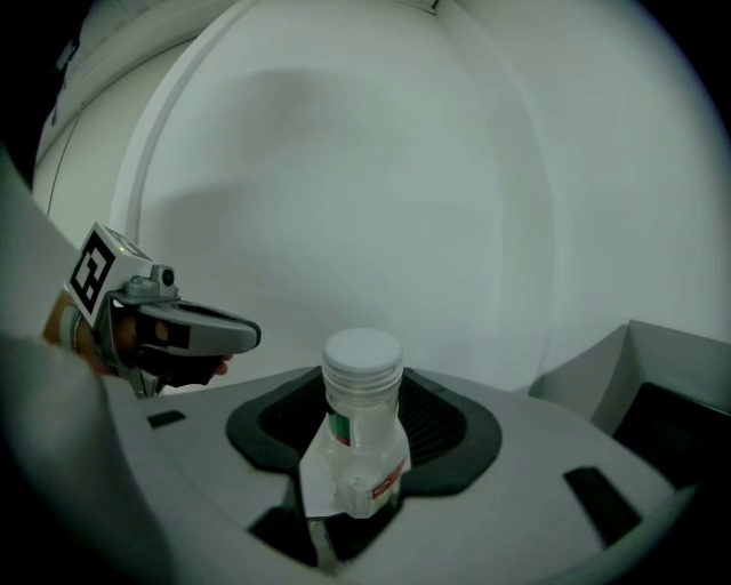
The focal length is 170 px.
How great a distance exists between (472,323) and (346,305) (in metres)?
0.330

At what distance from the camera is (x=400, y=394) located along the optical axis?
0.088 meters

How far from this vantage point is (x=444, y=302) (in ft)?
1.226

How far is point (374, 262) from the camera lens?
324 millimetres

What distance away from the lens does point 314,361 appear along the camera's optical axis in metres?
0.317

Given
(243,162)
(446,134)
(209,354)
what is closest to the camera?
(209,354)

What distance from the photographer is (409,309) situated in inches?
13.94

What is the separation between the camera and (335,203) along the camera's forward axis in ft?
0.963

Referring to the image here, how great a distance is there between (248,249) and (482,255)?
0.516 m

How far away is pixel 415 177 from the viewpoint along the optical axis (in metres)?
0.323

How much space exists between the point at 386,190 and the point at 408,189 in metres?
0.049

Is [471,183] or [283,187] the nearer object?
[283,187]

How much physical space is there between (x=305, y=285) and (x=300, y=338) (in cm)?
10.3

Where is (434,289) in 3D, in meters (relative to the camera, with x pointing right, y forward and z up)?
(0.153, 0.363, -0.008)

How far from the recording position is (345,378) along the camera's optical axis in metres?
0.072

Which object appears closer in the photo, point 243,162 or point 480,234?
point 243,162

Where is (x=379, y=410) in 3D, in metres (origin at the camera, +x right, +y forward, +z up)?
(0.008, 0.079, -0.066)
